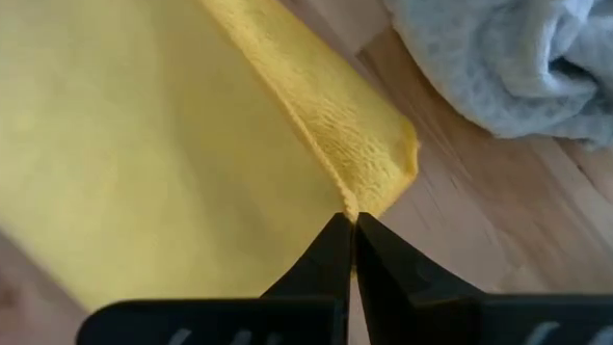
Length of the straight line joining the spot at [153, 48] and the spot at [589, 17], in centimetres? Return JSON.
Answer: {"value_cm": 16.6}
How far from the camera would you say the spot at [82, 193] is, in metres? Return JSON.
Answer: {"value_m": 0.158}
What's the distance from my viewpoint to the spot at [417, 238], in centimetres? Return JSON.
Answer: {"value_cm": 14.5}
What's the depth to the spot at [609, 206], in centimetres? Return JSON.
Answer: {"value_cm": 13.8}
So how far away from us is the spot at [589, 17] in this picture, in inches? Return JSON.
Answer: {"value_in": 3.9}
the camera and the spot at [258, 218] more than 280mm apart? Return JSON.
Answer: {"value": false}
